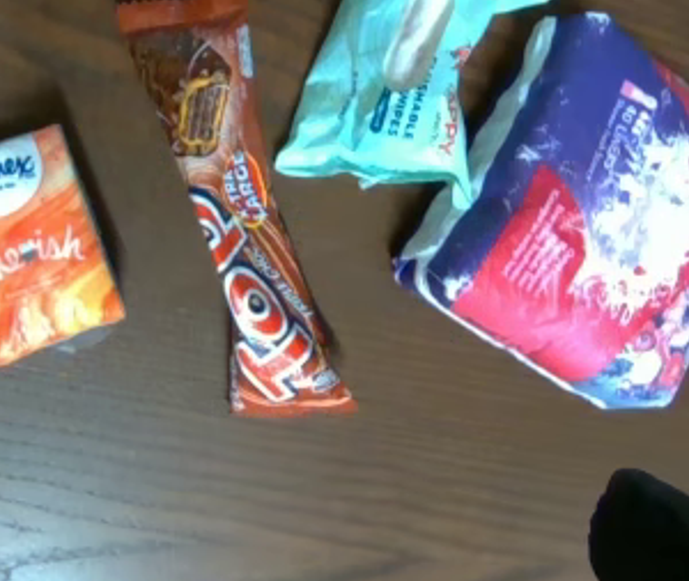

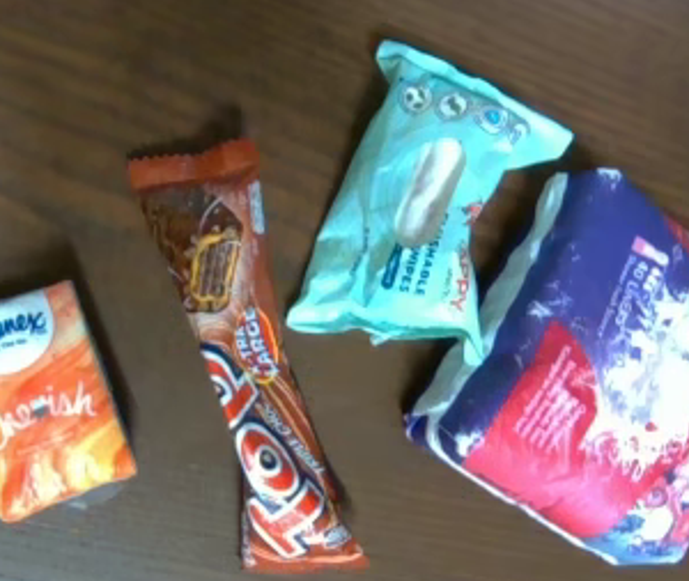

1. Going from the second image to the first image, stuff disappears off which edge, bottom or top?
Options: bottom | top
top
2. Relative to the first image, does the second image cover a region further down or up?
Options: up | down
up
